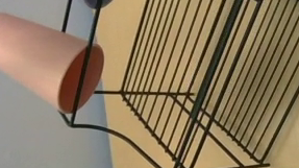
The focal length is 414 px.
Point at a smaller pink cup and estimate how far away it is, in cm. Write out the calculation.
Pixel: (38, 61)
Opposite edges: (27, 88), (48, 28)
Apparent size = sqrt((48 - 27)^2 + (88 - 28)^2) = 64 px
Actual size: about 6.9 cm
Distance from the camera = focal length * actual size / apparent size = 414 * 6.9 / 64 = 44.6 cm
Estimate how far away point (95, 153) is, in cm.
96.4
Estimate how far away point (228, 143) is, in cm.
61.5
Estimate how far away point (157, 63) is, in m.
0.729
